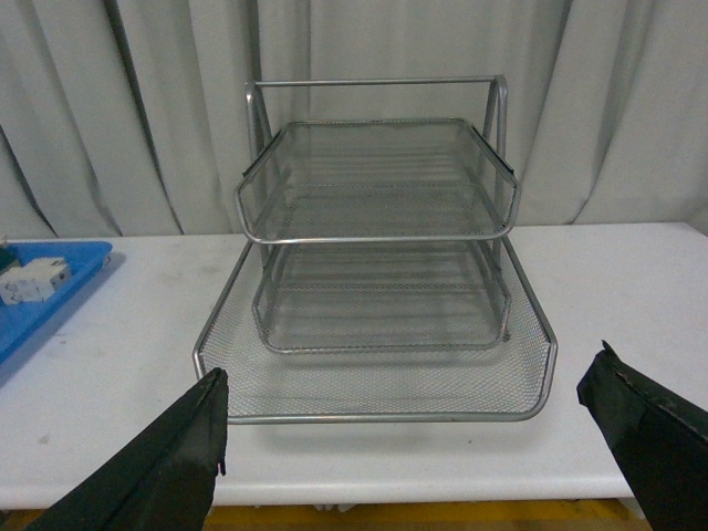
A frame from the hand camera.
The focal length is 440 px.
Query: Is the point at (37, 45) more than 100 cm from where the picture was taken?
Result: No
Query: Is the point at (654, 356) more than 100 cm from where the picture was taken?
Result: No
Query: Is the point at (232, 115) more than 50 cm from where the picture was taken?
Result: Yes
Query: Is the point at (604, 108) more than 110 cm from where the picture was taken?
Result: No
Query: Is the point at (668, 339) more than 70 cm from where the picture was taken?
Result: No
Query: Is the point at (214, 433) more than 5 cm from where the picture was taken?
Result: Yes
